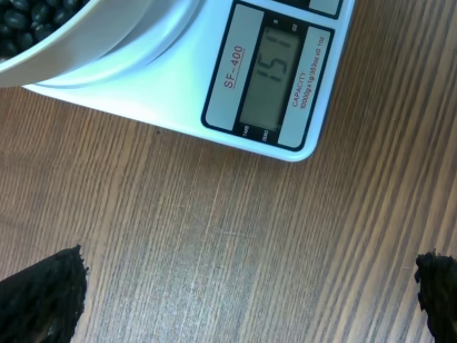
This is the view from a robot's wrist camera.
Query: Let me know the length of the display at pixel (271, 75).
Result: 2.0 inches or so.
